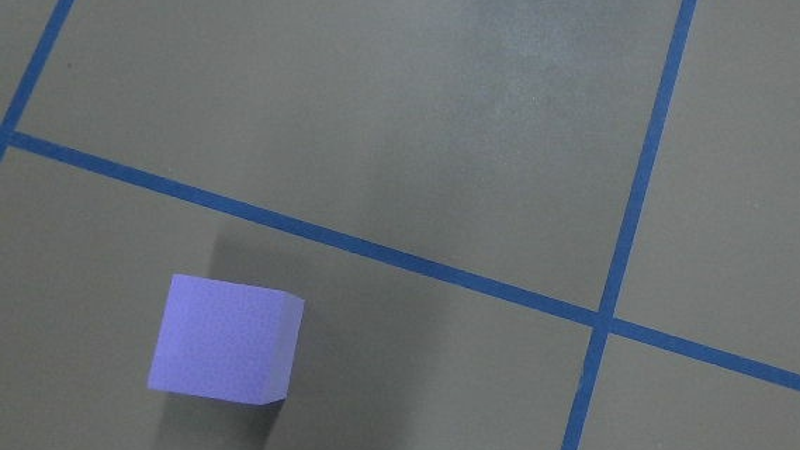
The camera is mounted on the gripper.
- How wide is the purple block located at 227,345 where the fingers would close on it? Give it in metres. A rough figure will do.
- That'd be about 0.07 m.
